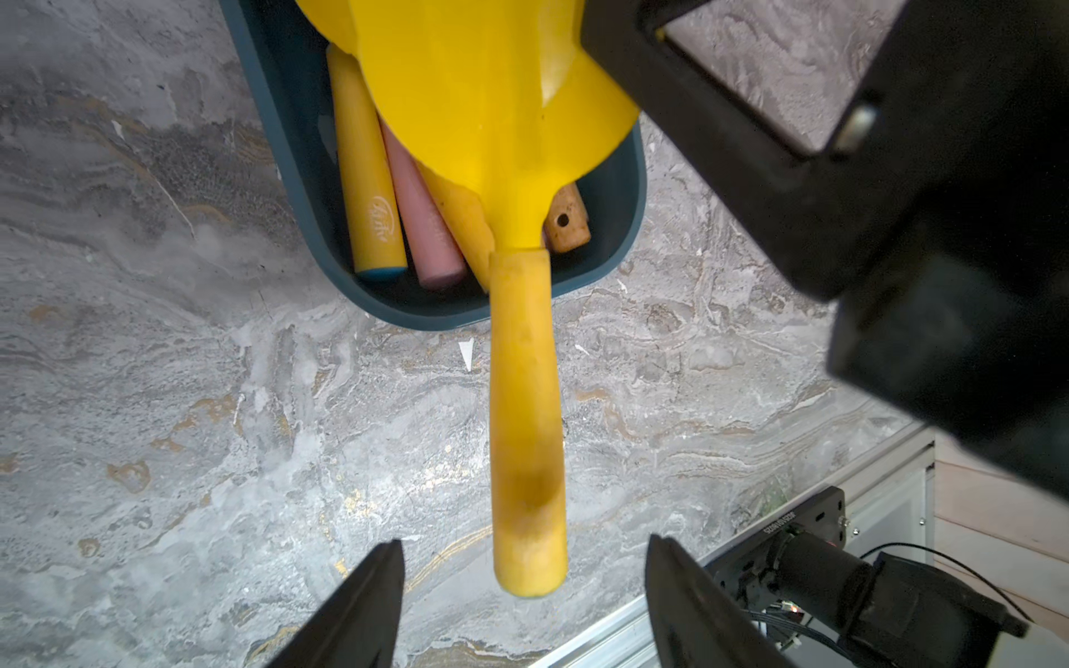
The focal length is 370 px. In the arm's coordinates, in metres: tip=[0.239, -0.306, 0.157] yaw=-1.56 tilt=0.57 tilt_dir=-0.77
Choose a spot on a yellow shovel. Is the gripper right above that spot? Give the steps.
Yellow shovel: pixel (491, 93)
Spot straight below the gripper: (517, 542)
Gap right in the image: about -0.008 m
Gap up in the image: about 0.101 m
Image right, in the arm's axes = (cos(yaw), sin(yaw)) = (cos(-1.56), sin(-1.56)) = (0.011, -1.000)
Image up, in the arm's axes = (-sin(yaw), cos(yaw)) = (1.000, 0.011)
Move = gap right * image right + gap up * image up = -0.008 * (0.011, -1.000) + 0.101 * (1.000, 0.011) = (0.101, 0.009) m
Target = tip + move = (0.239, -0.306) + (0.101, 0.009) = (0.340, -0.297) m
Length of the move = sqrt(0.101^2 + 0.009^2) = 0.101 m
Lined up (within 0.02 m)? 0.101 >= 0.02, so no
